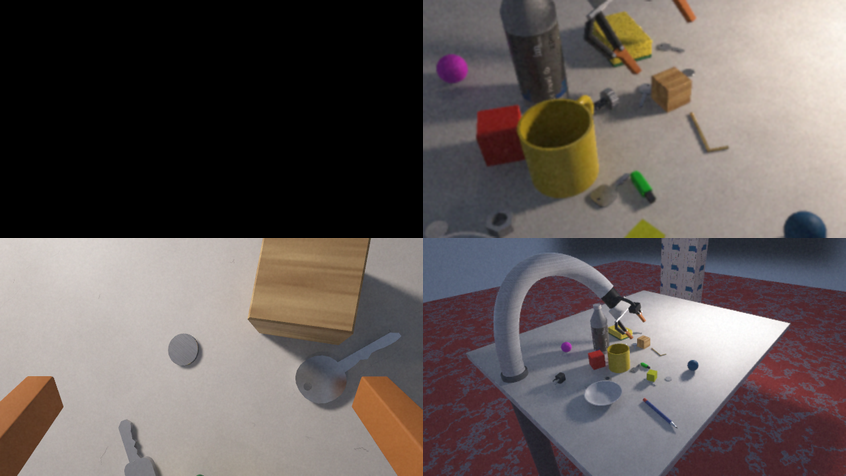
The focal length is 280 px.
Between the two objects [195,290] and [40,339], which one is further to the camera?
[40,339]

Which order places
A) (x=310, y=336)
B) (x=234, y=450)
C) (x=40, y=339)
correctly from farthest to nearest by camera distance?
(x=40, y=339) → (x=234, y=450) → (x=310, y=336)

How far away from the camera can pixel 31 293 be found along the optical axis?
0.200 metres

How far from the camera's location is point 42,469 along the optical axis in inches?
7.36

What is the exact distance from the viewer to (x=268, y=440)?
14.7 centimetres

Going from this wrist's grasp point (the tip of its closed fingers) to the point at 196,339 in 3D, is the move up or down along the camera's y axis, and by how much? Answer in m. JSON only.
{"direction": "up", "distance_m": 0.023}

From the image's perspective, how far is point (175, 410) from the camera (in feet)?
0.534

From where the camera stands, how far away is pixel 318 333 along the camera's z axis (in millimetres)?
117

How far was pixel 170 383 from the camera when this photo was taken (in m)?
0.165

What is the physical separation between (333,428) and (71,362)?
162 mm

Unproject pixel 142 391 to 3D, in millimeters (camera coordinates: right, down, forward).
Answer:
(-41, 21, 170)

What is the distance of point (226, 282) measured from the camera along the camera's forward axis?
0.522ft

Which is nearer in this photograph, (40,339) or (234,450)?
(234,450)

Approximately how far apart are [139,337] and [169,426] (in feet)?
0.186

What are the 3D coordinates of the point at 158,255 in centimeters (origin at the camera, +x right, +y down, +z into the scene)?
(-3.2, -6.2, 17.3)

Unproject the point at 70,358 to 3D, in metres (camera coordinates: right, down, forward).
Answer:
(-0.093, 0.001, 0.187)

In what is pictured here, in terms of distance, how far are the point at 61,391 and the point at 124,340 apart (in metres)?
0.057

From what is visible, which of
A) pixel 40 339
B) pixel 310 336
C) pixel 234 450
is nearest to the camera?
pixel 310 336

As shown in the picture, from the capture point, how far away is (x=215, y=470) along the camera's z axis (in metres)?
0.154

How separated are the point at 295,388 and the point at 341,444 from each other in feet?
0.112

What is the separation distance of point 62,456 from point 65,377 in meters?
0.051

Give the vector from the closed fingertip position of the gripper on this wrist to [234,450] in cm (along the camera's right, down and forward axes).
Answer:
(1.3, 3.7, 4.9)

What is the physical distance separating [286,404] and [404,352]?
0.060 m

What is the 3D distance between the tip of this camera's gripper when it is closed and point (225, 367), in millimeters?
55

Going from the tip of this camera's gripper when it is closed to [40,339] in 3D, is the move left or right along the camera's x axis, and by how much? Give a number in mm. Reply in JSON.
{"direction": "left", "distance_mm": 117}

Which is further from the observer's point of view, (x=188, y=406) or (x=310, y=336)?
(x=188, y=406)

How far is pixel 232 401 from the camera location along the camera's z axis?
15.4cm
